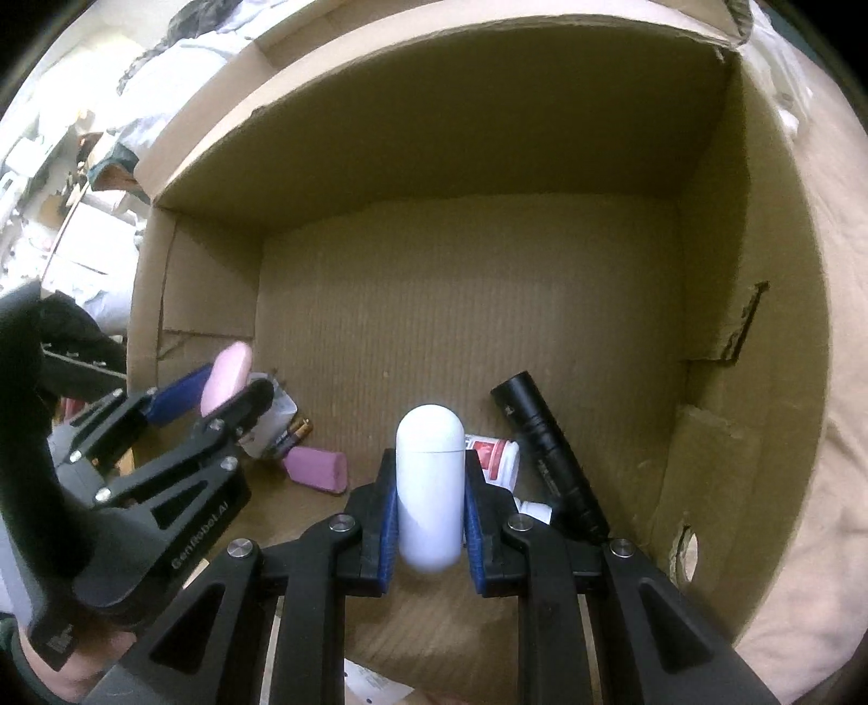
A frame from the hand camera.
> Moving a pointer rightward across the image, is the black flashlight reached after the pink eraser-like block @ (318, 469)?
yes
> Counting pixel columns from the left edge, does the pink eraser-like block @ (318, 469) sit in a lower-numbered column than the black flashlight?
yes
